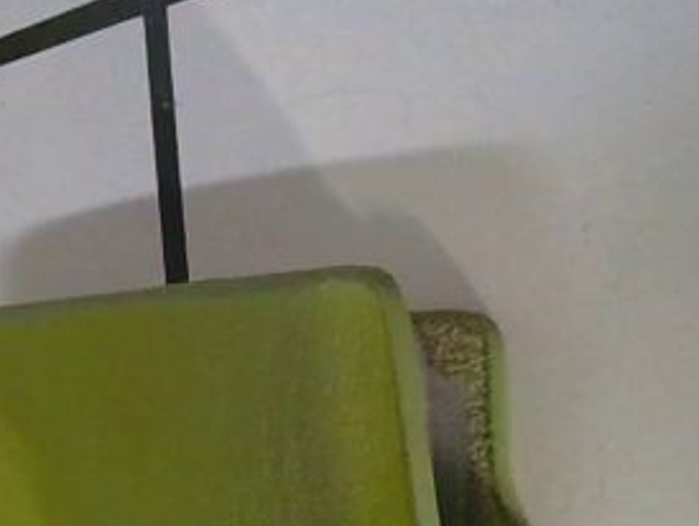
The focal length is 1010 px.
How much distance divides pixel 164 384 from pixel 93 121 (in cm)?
4.5

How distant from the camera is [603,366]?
0.309ft

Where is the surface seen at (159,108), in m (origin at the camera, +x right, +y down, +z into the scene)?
(-0.023, -0.019, 0.124)

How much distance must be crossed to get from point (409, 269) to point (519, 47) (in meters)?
0.02

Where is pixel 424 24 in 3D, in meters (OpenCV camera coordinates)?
(0.007, -0.023, 0.104)

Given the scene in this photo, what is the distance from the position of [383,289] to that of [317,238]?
21 mm

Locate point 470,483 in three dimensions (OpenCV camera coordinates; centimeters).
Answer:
(1.2, 2.2, 9.9)

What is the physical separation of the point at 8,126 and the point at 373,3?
61mm

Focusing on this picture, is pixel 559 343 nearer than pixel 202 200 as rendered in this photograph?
Yes

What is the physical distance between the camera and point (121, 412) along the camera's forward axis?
105 millimetres

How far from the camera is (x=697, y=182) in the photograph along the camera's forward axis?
90mm

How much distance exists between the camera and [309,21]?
112 mm

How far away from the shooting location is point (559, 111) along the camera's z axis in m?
0.10

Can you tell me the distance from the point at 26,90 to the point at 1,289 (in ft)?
0.09

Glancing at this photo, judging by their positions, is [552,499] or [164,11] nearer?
[552,499]

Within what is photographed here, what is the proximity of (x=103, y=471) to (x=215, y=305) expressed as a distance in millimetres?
24

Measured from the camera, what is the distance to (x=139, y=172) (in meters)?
0.13

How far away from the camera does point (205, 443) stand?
99 millimetres

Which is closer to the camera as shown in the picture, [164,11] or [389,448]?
[389,448]

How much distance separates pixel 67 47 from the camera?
0.13 m

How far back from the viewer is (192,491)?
0.10 metres
